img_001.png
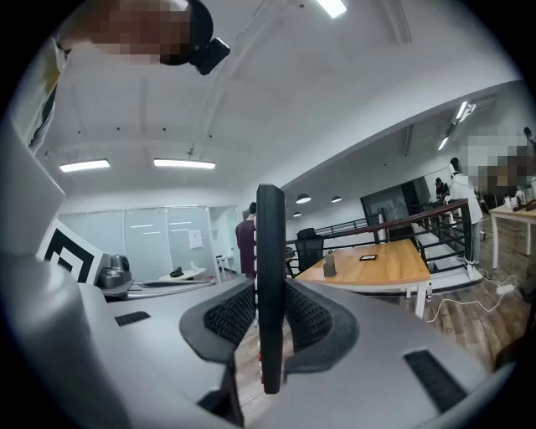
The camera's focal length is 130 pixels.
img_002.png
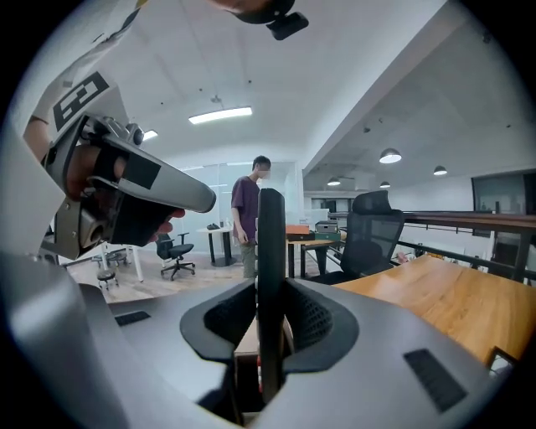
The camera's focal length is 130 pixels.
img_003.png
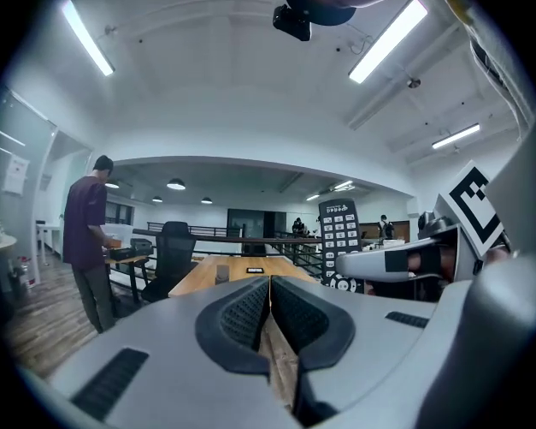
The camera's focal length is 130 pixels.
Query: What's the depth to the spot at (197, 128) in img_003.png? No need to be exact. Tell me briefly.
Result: Maybe 2.1 m.
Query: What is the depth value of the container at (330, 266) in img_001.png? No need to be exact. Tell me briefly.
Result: It's about 1.0 m away.
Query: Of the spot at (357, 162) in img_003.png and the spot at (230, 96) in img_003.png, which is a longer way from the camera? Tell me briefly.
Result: I think the spot at (357, 162) in img_003.png.
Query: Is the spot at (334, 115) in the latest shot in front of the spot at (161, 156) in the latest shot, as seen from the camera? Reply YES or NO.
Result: NO
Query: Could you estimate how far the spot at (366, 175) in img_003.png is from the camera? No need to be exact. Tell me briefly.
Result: About 2.7 m from the camera.
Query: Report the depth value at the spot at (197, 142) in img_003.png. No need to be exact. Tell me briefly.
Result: Around 2.0 m.
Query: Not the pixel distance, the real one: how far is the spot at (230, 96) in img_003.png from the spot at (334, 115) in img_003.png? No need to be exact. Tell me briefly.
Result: About 2.4 m, straight-line.
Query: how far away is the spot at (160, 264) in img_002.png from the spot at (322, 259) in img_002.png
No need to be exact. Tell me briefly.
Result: About 3.7 m apart.
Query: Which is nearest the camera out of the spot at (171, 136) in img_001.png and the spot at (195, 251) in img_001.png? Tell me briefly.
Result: The spot at (171, 136) in img_001.png.
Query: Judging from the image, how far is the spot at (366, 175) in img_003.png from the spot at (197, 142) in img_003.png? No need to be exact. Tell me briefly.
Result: About 3.9 m.
